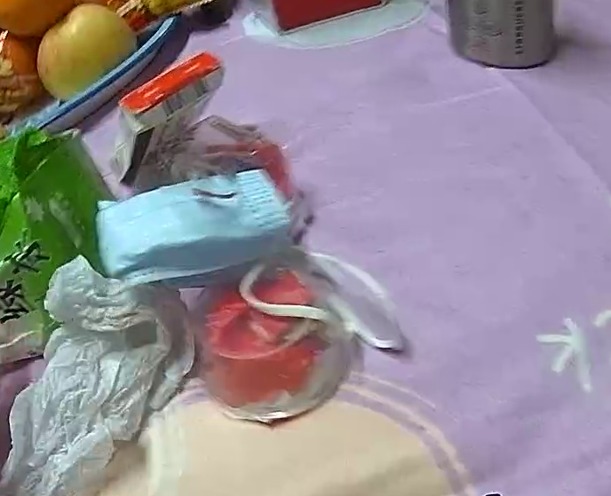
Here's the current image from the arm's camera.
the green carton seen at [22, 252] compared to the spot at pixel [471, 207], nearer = green carton seen at [22, 252]
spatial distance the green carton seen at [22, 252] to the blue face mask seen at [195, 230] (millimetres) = 80
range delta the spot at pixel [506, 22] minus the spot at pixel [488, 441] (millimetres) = 136
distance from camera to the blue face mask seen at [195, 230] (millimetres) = 174
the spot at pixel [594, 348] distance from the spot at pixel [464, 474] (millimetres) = 70
